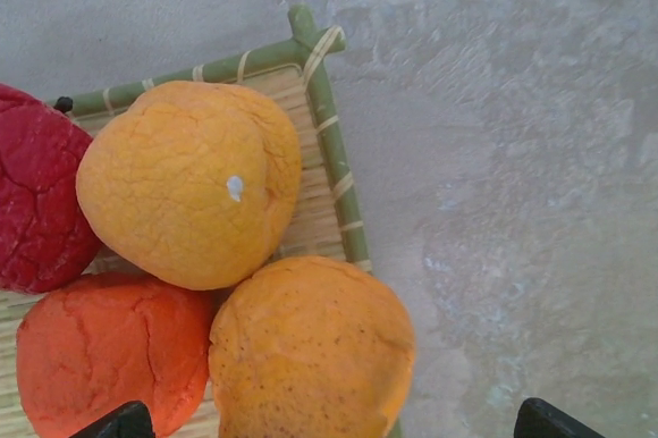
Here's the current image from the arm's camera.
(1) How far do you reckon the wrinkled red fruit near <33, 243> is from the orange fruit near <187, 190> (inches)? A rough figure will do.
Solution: 2
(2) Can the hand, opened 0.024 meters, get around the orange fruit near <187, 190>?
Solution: no
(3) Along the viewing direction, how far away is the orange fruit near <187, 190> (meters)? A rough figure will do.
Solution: 0.11
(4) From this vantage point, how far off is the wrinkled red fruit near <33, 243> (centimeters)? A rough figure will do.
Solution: 12
